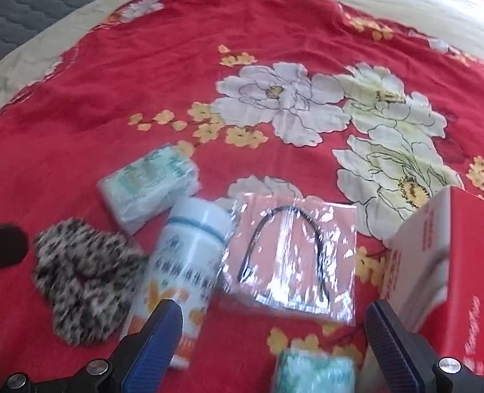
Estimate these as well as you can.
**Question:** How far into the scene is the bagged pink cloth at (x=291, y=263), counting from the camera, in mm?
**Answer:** 204 mm

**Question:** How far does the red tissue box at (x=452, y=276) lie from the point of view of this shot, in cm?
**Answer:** 13.2 cm

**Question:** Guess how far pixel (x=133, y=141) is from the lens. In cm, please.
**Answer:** 29.8 cm

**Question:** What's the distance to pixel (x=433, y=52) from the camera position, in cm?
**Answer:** 42.1 cm

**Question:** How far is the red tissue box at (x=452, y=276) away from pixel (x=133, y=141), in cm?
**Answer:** 29.5 cm

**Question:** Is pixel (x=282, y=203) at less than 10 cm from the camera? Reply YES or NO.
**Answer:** NO

